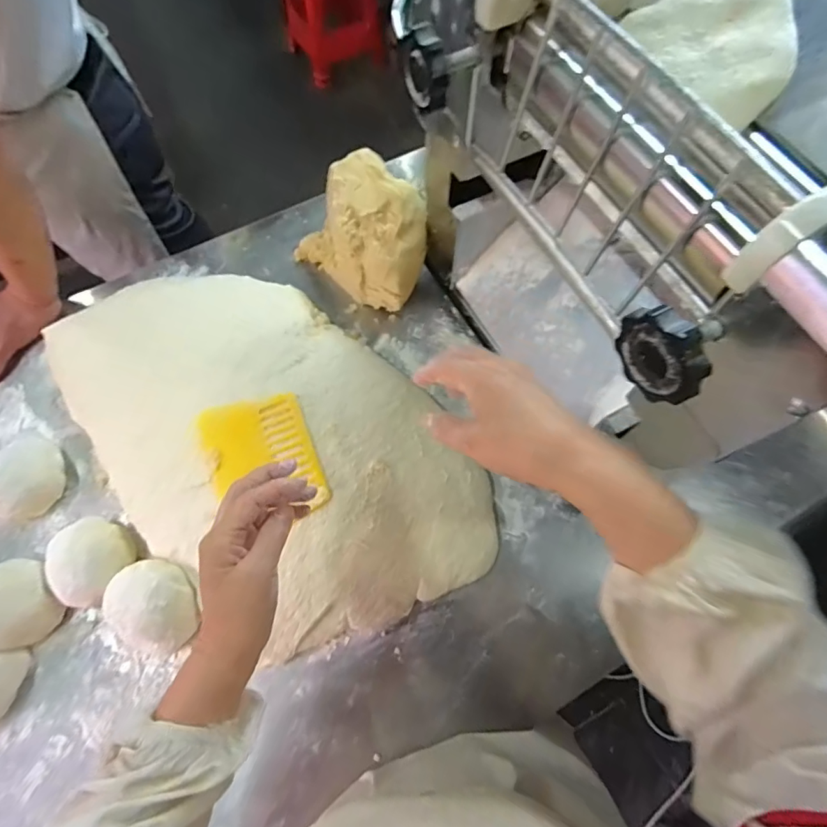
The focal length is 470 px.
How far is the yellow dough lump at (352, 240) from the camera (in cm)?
67.0
